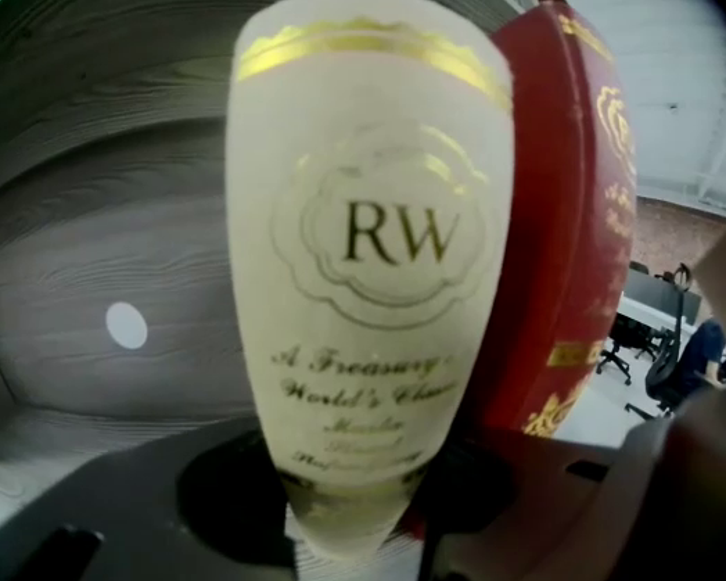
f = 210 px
* **the spot at pixel (183, 345) depth value:** 6.0 in.
* **the spot at pixel (222, 200) range from camera:** 5.5 in.
* **depth to the spot at pixel (200, 302):** 6.0 in.
* **depth of the spot at pixel (218, 240):** 5.8 in.
